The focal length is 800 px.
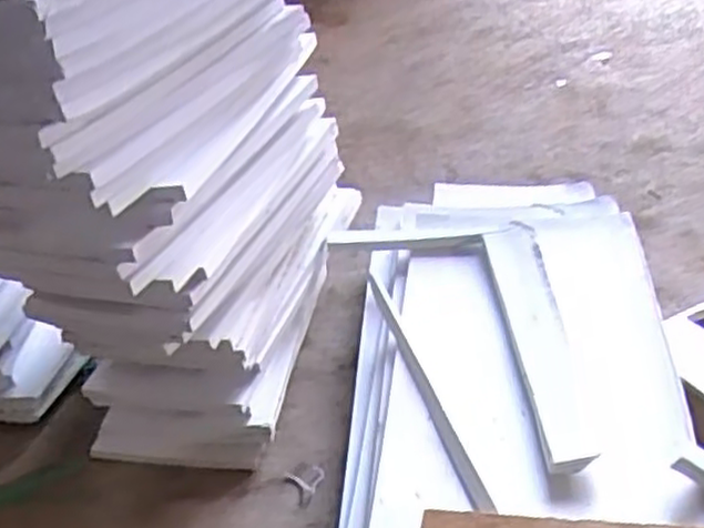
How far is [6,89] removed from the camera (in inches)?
17.93

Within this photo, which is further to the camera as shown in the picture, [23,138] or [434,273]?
[434,273]

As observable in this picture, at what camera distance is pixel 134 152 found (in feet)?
1.680

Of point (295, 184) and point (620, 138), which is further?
point (620, 138)

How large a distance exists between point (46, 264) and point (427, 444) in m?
0.301

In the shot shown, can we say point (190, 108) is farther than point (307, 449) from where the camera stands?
No

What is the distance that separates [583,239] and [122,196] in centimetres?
43.7

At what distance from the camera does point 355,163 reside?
114.9cm

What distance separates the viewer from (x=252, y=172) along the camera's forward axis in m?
0.646

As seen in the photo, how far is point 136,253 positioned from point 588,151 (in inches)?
28.43

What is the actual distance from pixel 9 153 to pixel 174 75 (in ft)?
0.386

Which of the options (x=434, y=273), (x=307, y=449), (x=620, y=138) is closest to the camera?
(x=307, y=449)

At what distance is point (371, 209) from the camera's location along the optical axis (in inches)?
39.98

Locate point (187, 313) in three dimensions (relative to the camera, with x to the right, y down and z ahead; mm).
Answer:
(-119, 36, 580)

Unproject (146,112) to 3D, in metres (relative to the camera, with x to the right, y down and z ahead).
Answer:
(-0.133, -0.098, 0.517)

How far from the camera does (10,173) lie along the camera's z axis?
0.508 m

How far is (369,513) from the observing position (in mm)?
545

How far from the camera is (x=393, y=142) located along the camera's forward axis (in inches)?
46.35

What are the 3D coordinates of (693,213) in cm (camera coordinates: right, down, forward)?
(40.2, -5.9, 93.7)

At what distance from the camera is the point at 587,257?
716 mm

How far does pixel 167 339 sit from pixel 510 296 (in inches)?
11.47

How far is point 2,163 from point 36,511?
12.81 inches

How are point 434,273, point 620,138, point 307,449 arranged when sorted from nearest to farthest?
point 307,449 < point 434,273 < point 620,138
